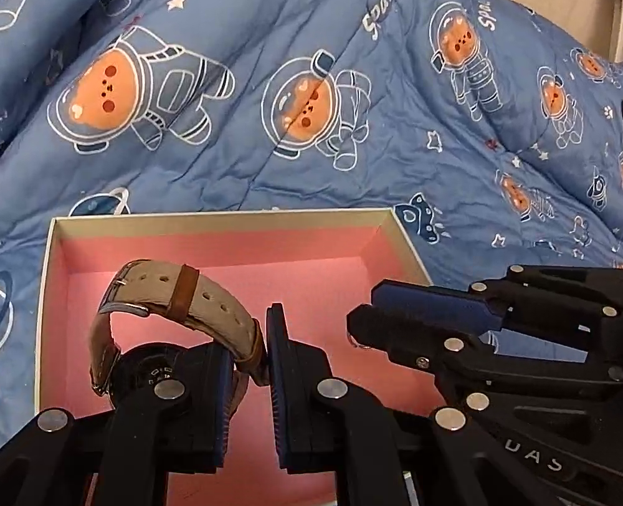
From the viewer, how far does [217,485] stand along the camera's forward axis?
0.154 metres

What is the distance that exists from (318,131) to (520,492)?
26.6 cm

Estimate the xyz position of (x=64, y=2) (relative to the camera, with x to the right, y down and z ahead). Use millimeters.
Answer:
(-141, -147, 154)

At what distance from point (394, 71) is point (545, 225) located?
27.0cm

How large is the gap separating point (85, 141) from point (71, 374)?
0.129m

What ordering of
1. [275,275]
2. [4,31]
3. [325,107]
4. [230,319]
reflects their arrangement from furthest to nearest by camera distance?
[325,107], [275,275], [4,31], [230,319]

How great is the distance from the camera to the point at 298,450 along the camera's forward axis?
2.78 inches

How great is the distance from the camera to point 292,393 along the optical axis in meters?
0.085

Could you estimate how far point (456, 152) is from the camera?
1.249 ft

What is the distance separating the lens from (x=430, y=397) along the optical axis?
216mm

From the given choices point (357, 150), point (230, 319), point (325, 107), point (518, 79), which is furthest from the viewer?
point (518, 79)

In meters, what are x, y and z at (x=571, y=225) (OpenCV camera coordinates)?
(0.364, -0.028, 0.439)

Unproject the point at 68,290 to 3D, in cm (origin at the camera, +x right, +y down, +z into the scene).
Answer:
(-13.5, 2.4, 18.4)

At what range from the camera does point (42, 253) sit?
0.619 ft

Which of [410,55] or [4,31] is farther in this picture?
[410,55]

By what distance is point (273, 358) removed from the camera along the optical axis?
97 millimetres

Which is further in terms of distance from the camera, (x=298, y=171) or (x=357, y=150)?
(x=357, y=150)

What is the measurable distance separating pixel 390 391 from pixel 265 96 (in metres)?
0.208

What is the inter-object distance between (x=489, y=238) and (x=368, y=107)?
172 mm

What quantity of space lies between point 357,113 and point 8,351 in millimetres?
294

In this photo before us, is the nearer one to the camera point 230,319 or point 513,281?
point 230,319

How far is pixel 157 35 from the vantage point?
180mm

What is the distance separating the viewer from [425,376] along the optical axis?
0.735 ft
